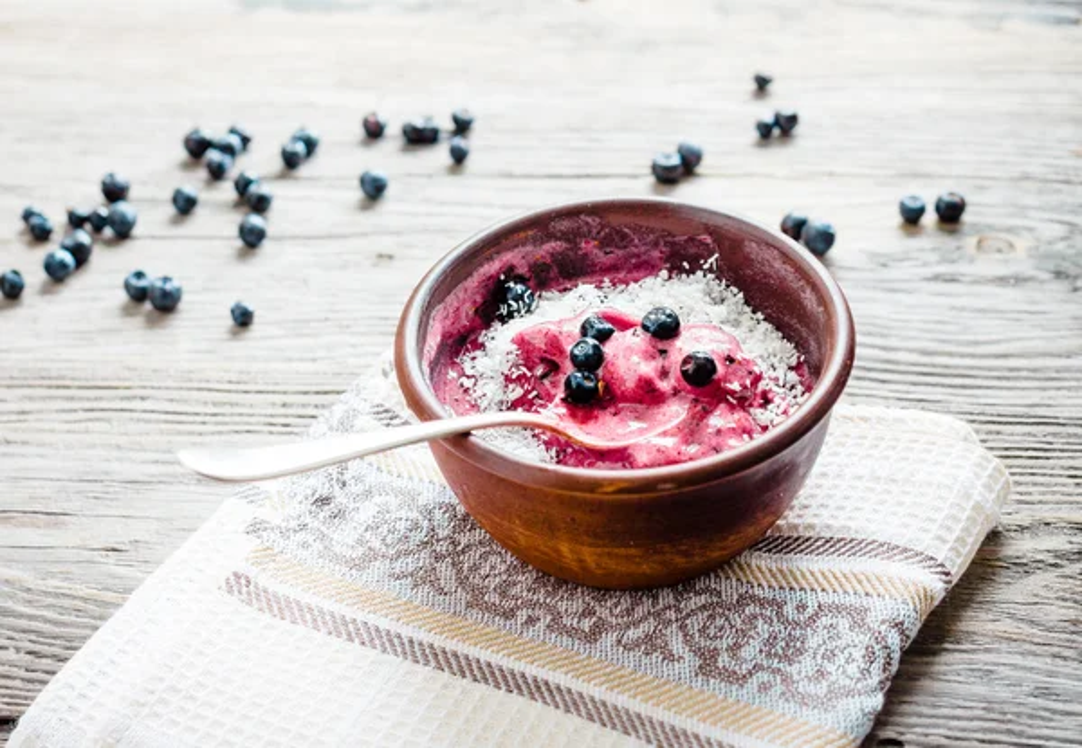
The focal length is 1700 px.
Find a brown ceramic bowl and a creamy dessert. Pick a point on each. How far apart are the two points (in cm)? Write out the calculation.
Brown ceramic bowl: at (633, 498), depth ≈ 48.9 cm
Creamy dessert: at (626, 366), depth ≈ 54.2 cm
Gap in the image plane ≈ 3.8 cm
Depth gap = 54.2 - 48.9 = 5.3 cm
Distance = √(gap in the image plane² + depth gap²) = √(3.8² + 5.3²) = 6.5 cm
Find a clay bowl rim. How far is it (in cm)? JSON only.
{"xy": [641, 474], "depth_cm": 48.5}
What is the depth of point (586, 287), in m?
0.593
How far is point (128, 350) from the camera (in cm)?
70.3
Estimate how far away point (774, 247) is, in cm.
57.2
